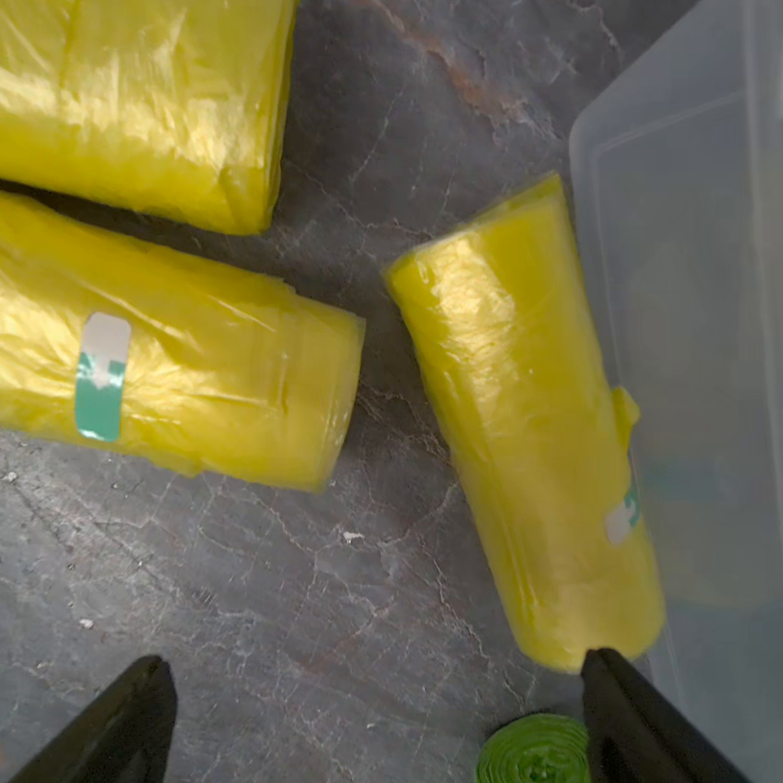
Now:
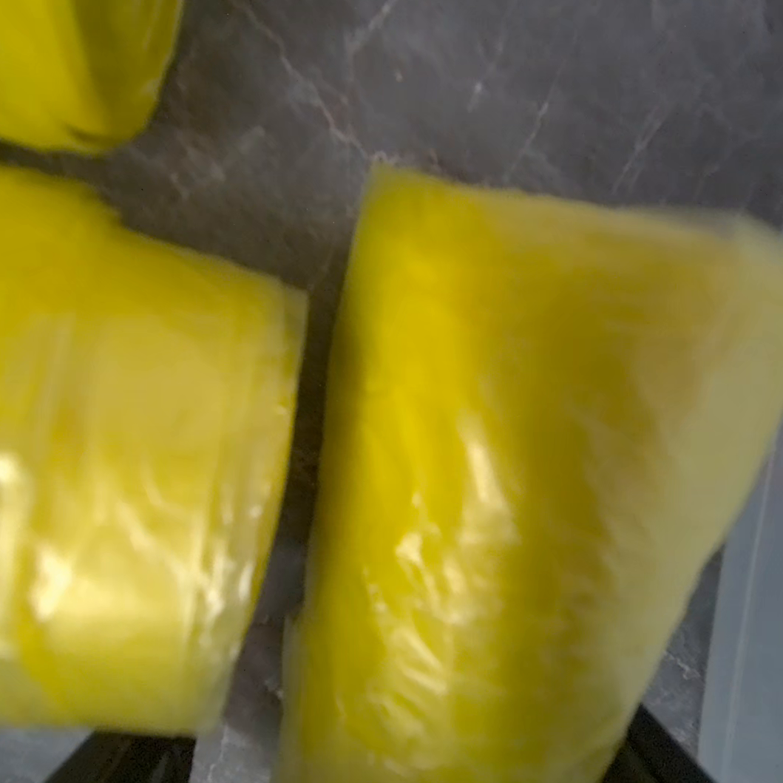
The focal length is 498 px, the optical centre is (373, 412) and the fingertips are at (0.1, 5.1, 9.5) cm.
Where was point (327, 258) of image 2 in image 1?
[349, 276]
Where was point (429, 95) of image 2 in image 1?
[390, 195]
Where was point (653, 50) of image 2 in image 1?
[499, 157]
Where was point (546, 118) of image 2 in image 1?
[449, 196]
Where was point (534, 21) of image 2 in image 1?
[436, 154]
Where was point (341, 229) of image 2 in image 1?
[356, 262]
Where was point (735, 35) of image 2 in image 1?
[540, 143]
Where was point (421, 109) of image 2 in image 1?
[388, 202]
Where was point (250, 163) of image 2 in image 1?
[310, 236]
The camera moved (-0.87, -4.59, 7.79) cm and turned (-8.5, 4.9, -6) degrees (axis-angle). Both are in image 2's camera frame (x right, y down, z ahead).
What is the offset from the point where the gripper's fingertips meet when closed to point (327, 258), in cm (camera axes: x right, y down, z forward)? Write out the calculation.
Same point in image 1: (349, 276)
Lens distortion: small, but non-square pixels can throw off triangulation
Estimated depth ≈ 8.4 cm
Right of the camera ≈ -0.8 cm
Down from the camera ≈ -2.4 cm
Offset = (right, down, depth) − fingertips = (-0.8, -2.4, 8.4) − (0.1, 5.1, 9.5) = (-0.9, -7.5, -1.1) cm
Between the fingers? no
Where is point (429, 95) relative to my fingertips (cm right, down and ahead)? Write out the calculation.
Same point in image 1: (390, 195)
Lens distortion: small
Without the rotation = (390, 195) rotated by (8.5, -4.9, 6) degrees = (376, 102)
Shift in x = 376 − 429 = -53 px
Pixels from centre = 376 − 373 = 3 px
Depth = (focal length × move right − pixels from centre × move ahead) ÷ shift = (498 × (-0.87) − 3 × 7.79) ÷ (-53) = (-433.26 − 23.37) ÷ (-53) = -456.63 ÷ (-53) = 8.6 cm
Right of the camera ≈ 1.0 cm
Down from the camera ≈ -5.1 cm
Offset = (right, down, depth) − fingertips = (1.0, -5.1, 8.6) − (0.1, 5.1, 9.5) = (0.9, -10.2, -0.9) cm
Between the fingers? no
